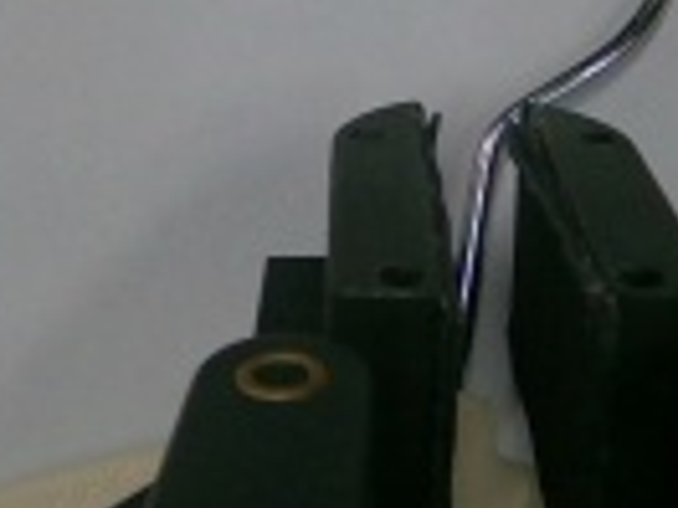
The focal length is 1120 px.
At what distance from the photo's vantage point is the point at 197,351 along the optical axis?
4.24 inches

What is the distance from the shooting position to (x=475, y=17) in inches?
4.71

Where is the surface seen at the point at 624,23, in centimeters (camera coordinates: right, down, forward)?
(3.1, -2.5, 12.0)

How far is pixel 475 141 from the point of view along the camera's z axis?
112 mm

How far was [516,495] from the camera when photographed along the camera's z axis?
93 mm

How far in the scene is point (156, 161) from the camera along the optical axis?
4.46 inches

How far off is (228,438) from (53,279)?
0.176 ft

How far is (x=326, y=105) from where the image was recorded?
116mm

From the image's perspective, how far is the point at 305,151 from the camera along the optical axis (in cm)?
11.4

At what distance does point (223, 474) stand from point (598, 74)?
7.5cm

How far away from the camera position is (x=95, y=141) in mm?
114

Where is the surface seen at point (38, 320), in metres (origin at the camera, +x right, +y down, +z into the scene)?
(-0.029, 0.006, 0.108)

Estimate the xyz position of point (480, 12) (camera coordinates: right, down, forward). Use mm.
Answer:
(15, -27, 120)

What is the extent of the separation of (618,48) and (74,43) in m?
0.058

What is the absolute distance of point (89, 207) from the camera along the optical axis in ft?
0.366
